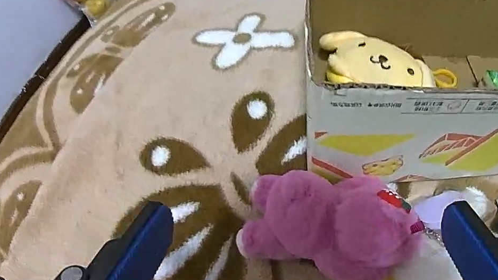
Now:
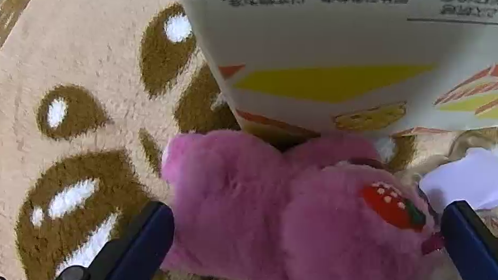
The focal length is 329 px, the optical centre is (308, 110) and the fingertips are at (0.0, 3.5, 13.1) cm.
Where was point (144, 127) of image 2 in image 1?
[234, 171]
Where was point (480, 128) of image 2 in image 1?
[453, 177]
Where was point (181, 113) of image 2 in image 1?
[260, 164]
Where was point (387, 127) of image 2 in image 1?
[393, 174]
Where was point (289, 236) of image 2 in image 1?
[339, 221]
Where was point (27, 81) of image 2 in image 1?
[128, 130]
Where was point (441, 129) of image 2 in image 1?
[427, 177]
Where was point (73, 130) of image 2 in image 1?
[176, 169]
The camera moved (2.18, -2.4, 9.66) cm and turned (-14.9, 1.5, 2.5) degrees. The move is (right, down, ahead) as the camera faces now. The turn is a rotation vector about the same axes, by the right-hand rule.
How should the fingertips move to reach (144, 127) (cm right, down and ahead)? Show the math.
In image 1: (234, 171)
Lens distortion: too large to triangulate
Depth by eye: about 15.6 cm
Right of the camera: about -8.5 cm
Down from the camera: about 0.9 cm
Offset = (right, down, depth) - fingertips = (-8.5, 0.9, 15.6) - (0.0, 3.5, 13.1) = (-8.5, -2.6, 2.5) cm
Would closing now pinch that exact spot? no
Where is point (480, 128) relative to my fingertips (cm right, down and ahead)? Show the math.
In image 1: (453, 177)
Lens distortion: too large to triangulate
Depth by eye: about 14.8 cm
Right of the camera: about 8.6 cm
Down from the camera: about 0.9 cm
Offset = (right, down, depth) - fingertips = (8.6, 0.9, 14.8) - (0.0, 3.5, 13.1) = (8.6, -2.6, 1.7) cm
Would closing now pinch that exact spot? no
